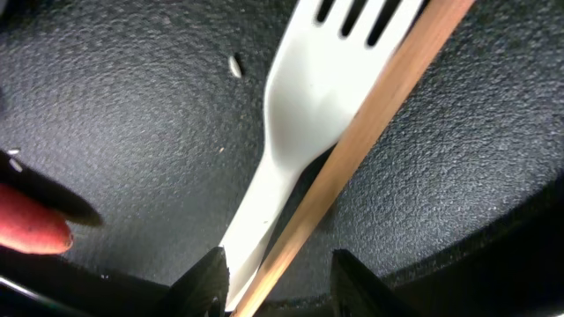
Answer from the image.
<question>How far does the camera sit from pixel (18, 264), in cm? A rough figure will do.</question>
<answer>17cm.</answer>
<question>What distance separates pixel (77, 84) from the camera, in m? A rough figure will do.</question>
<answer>0.10m.</answer>
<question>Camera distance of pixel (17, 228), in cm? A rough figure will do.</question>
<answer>13cm.</answer>
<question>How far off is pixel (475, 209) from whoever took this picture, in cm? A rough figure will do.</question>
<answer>8cm.</answer>
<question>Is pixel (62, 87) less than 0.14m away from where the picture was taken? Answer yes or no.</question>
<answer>Yes.</answer>
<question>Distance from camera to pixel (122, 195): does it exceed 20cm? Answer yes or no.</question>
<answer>No.</answer>
